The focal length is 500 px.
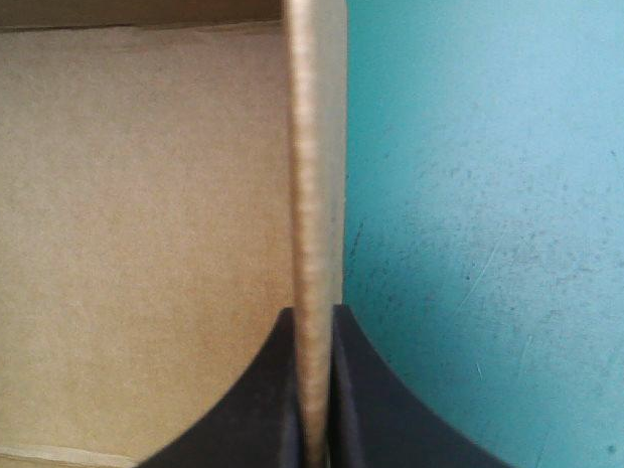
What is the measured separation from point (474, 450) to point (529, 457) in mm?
264

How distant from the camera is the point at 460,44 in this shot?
0.37 metres

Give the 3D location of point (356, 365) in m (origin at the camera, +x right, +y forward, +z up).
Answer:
(0.008, 0.091, -0.024)

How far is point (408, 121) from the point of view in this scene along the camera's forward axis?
37.0cm

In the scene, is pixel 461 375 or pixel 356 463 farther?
pixel 461 375

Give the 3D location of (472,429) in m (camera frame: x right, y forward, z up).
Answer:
(0.096, 0.305, -0.116)

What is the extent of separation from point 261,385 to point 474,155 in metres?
0.30

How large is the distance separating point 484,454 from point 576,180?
0.30m

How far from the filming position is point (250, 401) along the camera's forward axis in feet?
0.26

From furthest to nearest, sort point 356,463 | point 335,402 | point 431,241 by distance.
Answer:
point 431,241 > point 335,402 > point 356,463

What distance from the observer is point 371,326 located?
13.46 inches

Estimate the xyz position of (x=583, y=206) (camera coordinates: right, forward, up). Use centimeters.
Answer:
(16.9, 31.3, 1.7)

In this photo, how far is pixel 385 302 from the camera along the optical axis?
0.34 meters

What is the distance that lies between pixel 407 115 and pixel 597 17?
14.1cm

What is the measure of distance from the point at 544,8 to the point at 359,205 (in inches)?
7.60

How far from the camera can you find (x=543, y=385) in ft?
0.97

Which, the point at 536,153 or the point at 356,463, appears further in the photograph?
the point at 536,153

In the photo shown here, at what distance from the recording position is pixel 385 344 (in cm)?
33.5

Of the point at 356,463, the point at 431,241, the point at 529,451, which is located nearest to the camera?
the point at 356,463

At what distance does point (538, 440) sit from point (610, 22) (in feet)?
0.90

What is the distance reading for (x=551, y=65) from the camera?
1.123ft

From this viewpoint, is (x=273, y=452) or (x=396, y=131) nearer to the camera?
(x=273, y=452)

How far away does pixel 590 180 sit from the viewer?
12.42 inches
